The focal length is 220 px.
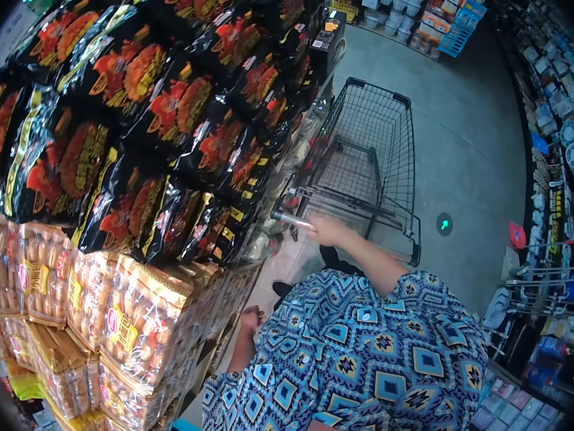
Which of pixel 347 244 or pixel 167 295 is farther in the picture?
pixel 347 244

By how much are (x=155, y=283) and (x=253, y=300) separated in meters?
1.084

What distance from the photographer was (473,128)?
1.458 m

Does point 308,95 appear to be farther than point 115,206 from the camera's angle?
Yes

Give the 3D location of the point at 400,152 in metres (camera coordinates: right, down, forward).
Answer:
(0.516, -0.283, 0.892)

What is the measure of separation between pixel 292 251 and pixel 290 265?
0.318ft

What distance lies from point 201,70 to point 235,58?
3.56 inches

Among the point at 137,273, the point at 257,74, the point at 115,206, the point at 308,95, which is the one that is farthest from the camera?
the point at 308,95

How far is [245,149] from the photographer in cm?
56.6

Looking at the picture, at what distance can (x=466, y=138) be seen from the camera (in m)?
1.437

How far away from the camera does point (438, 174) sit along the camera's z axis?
144.6 centimetres

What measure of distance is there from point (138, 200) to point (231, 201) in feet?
1.067

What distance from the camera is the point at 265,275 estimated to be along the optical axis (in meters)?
1.445

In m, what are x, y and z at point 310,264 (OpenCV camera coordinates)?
(0.152, 0.323, 1.453)

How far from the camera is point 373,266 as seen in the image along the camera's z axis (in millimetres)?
481

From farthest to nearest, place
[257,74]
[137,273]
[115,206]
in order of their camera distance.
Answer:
[257,74] > [137,273] > [115,206]

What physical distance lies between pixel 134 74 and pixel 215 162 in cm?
27.6

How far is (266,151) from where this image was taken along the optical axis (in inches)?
26.52

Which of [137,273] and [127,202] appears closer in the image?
[127,202]

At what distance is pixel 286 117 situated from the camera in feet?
2.259

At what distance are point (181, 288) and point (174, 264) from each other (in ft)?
0.427

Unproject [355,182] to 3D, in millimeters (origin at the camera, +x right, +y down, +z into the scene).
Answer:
(353, -170, 1101)

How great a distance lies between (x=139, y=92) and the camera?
265 millimetres
